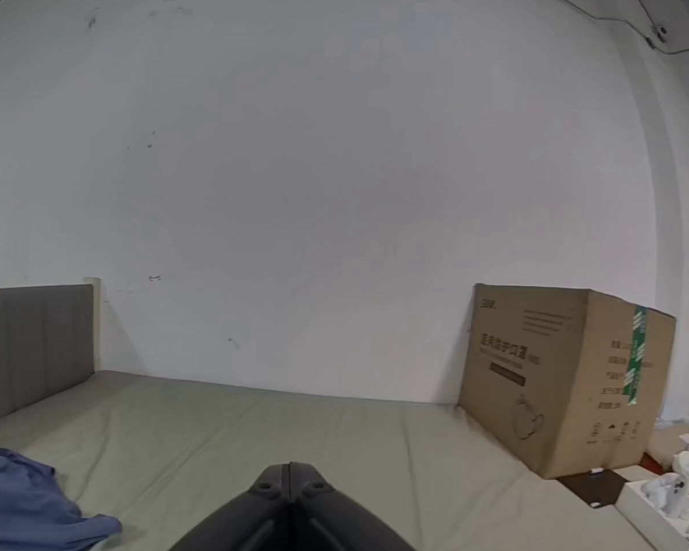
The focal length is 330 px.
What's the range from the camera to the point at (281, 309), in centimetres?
The depth is 116.5 cm.
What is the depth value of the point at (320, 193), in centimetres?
Roughly 119.6 cm.
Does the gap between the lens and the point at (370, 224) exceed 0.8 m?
Yes.
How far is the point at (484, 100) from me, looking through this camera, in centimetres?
129.3 cm.
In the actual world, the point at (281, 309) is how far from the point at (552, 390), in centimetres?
About 92.0 cm apart.
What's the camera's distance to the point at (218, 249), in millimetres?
1142 mm, roughly.
